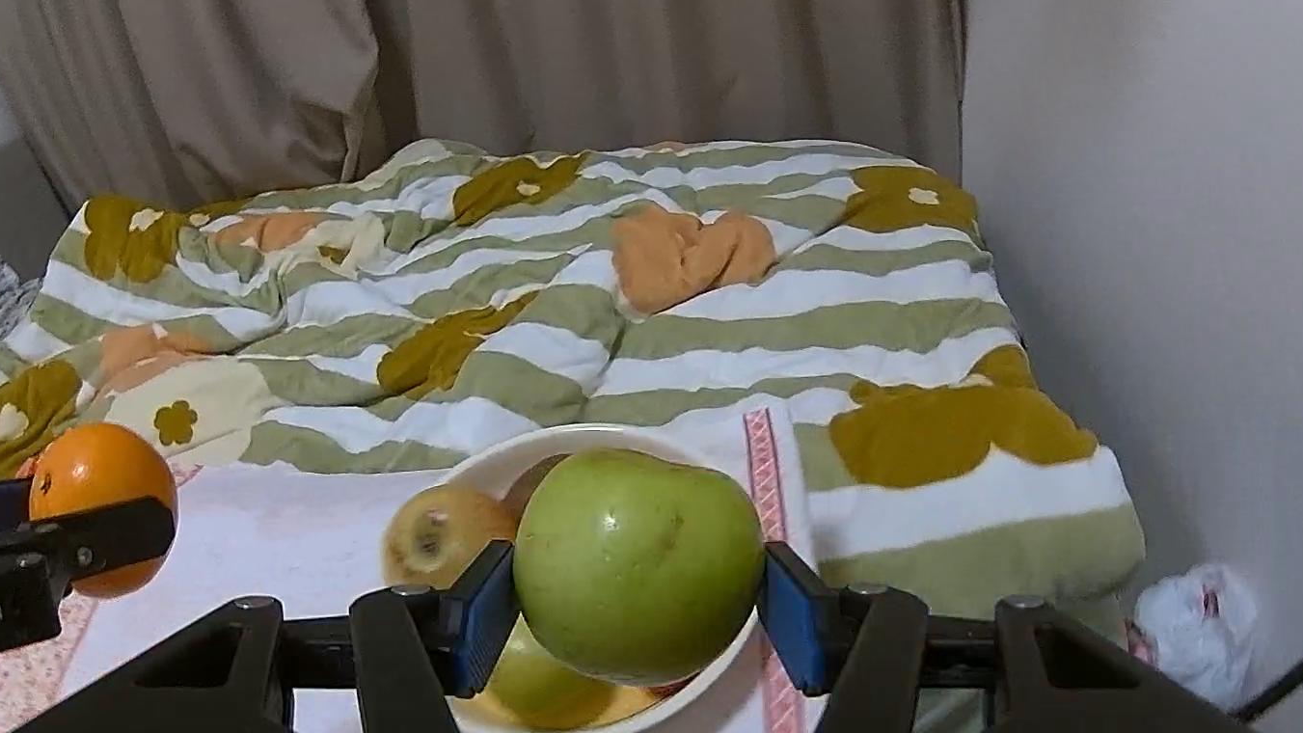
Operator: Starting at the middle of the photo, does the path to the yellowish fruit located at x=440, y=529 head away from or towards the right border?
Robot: away from
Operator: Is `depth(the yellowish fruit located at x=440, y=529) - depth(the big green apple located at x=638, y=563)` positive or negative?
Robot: positive
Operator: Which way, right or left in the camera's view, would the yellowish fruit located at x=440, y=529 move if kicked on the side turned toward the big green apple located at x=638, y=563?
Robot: left
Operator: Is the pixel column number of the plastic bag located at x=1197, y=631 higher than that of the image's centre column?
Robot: yes
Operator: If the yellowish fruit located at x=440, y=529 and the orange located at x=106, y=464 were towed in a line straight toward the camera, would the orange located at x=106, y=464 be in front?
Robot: yes
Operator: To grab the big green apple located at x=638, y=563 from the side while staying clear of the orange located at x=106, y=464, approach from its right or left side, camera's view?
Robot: right
